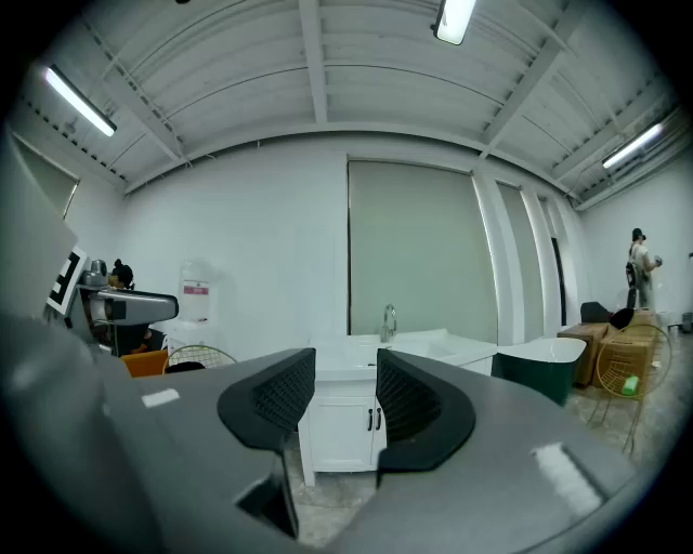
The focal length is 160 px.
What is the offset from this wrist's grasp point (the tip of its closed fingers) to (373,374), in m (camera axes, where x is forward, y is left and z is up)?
(0.474, -0.103, -0.362)

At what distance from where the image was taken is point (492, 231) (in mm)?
1326

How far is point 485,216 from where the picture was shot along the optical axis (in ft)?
4.553

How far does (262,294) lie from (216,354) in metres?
0.598

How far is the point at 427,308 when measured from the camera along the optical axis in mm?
1248

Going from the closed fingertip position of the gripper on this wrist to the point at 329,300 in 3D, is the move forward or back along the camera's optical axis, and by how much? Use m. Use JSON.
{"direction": "forward", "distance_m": 1.012}

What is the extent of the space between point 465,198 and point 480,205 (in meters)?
0.203

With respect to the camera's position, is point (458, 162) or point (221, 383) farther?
point (458, 162)

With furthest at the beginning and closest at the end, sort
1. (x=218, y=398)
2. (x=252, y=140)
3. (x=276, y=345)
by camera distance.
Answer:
(x=252, y=140) > (x=276, y=345) > (x=218, y=398)

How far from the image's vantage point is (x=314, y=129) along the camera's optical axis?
1.266 metres

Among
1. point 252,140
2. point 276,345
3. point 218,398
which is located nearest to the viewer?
point 218,398

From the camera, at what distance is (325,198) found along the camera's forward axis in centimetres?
127.1

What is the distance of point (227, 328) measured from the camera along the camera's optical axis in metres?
1.068

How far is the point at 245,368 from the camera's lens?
0.069 meters

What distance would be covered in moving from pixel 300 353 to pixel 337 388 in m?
0.647

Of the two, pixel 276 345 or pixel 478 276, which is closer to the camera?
pixel 276 345

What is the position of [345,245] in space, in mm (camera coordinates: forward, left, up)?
(1194, 21, 189)

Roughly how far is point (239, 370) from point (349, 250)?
4.223 feet

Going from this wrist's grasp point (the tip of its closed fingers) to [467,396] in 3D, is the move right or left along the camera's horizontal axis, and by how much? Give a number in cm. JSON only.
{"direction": "right", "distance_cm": 5.3}

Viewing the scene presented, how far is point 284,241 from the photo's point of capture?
3.937 feet

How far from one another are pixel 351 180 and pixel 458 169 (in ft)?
4.170

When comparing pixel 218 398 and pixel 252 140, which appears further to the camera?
pixel 252 140

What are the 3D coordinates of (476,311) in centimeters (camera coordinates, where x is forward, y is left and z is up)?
(124.6, -116.9, -37.1)

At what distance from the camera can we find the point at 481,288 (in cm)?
128.4

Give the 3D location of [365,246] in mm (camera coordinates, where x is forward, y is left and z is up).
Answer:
(1341, -138, 203)

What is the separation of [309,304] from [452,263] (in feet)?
4.124

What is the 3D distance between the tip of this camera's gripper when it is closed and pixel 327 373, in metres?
0.582
